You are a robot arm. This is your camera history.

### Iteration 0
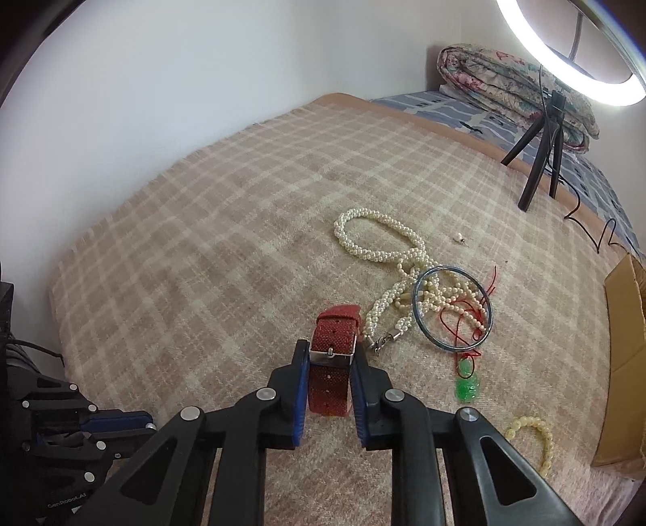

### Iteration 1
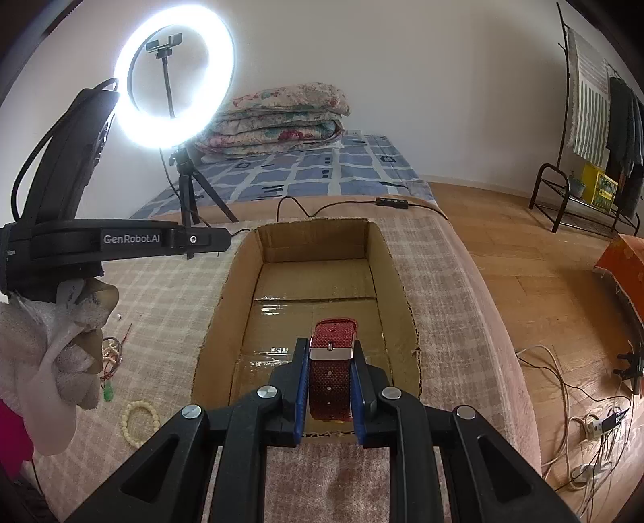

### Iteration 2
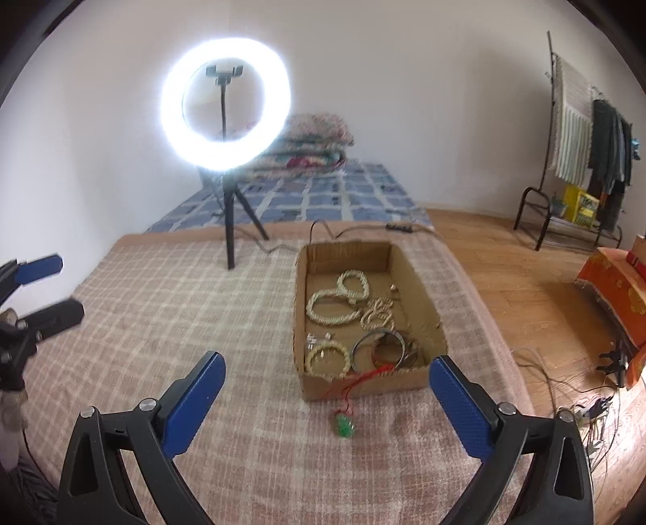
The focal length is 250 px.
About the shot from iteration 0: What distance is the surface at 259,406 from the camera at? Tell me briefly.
7.0 cm, roughly.
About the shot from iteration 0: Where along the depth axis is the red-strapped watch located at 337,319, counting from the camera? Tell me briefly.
The depth is 11.7 cm.
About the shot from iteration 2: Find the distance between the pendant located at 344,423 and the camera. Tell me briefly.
The depth is 24.0 cm.
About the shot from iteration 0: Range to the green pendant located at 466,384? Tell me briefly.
The camera is 13.5 cm from the green pendant located at 466,384.
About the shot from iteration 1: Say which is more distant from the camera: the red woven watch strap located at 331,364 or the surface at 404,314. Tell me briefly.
The surface at 404,314.
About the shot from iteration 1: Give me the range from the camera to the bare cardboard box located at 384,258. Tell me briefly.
Somewhere near 27.6 cm.
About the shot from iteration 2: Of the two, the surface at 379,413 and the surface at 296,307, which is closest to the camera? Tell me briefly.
The nearer one is the surface at 379,413.
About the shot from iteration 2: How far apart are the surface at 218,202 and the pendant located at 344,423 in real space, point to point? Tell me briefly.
roughly 92.0 cm
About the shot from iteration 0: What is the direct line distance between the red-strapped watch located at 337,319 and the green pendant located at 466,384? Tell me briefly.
They're about 10.2 cm apart.
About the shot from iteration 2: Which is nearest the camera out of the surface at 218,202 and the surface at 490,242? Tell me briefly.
The nearer one is the surface at 218,202.
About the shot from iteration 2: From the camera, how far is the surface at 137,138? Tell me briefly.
59.5 cm, roughly.
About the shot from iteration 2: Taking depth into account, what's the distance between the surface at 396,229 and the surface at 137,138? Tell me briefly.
Somewhere around 94.5 cm.
